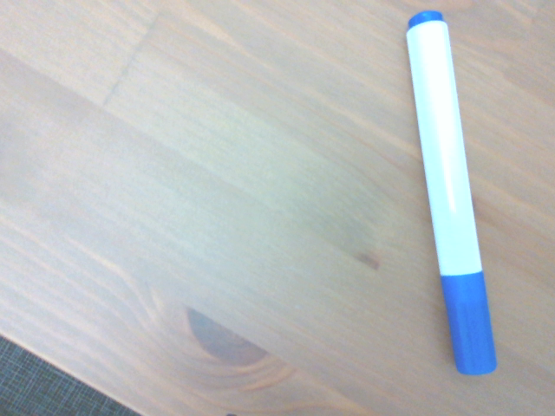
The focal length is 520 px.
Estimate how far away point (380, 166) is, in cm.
20.3
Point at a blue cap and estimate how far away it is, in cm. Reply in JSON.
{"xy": [465, 294], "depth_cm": 18.8}
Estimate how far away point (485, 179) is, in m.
0.206
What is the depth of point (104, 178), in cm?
19.4
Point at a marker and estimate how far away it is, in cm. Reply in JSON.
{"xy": [436, 100], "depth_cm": 19.2}
